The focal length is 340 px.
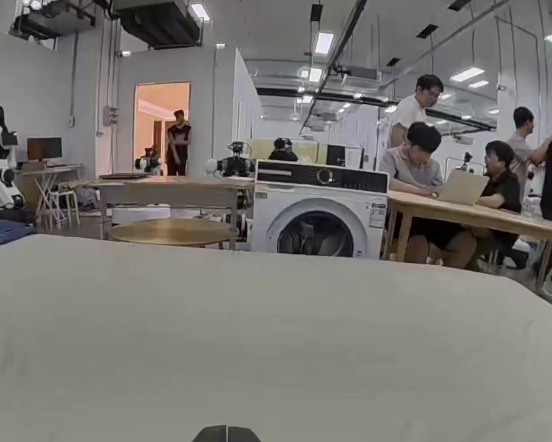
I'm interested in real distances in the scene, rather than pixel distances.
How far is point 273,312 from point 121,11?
5.72 metres

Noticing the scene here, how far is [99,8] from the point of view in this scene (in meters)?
4.98

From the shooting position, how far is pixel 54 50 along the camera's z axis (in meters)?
4.96

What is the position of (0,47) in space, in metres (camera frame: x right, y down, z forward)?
(-4.039, -2.983, 3.650)

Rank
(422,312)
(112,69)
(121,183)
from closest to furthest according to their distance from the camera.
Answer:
(422,312) → (121,183) → (112,69)

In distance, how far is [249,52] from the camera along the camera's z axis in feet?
25.14

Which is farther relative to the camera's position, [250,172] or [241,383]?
[250,172]

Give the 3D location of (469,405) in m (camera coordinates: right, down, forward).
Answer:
(0.262, 0.221, 0.349)

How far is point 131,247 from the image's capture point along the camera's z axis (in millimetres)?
957

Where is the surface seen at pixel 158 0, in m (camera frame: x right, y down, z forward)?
(-1.639, -3.502, 4.384)

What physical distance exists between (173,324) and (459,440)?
43.5 centimetres

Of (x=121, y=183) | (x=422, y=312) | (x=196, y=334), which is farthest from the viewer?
(x=121, y=183)

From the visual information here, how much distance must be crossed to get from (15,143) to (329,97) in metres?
6.62

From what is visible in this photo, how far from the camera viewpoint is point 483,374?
42.5 centimetres

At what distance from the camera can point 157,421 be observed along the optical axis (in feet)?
0.92

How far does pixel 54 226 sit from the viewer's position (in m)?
3.73

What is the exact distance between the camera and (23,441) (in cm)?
20.7

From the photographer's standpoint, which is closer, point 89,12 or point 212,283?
point 212,283

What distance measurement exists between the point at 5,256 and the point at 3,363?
593 millimetres

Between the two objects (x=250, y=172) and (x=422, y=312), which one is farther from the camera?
(x=250, y=172)

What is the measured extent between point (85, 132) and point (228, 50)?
10.191 feet

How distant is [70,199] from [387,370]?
15.375ft

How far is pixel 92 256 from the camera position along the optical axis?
0.82 meters
